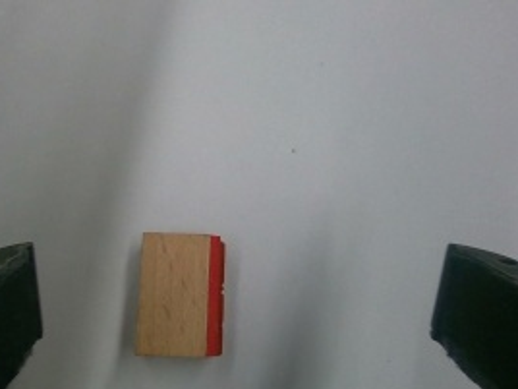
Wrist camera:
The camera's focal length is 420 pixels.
| the small wooden block measured width (centimeters) | 2.6 |
| the small wooden block range from camera (centimeters) | 12.3 |
